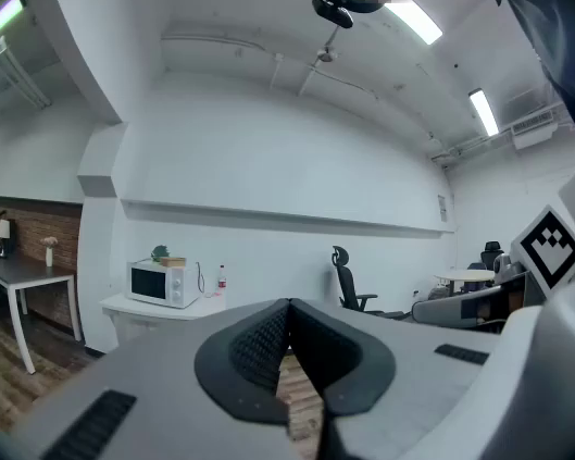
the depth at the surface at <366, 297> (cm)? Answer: About 168.7 cm.
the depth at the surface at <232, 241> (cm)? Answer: About 146.1 cm.
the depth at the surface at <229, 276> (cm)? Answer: About 142.8 cm.
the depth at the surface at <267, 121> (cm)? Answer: About 155.0 cm.
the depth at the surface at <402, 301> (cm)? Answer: About 210.8 cm.
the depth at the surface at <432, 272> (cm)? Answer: About 243.5 cm.
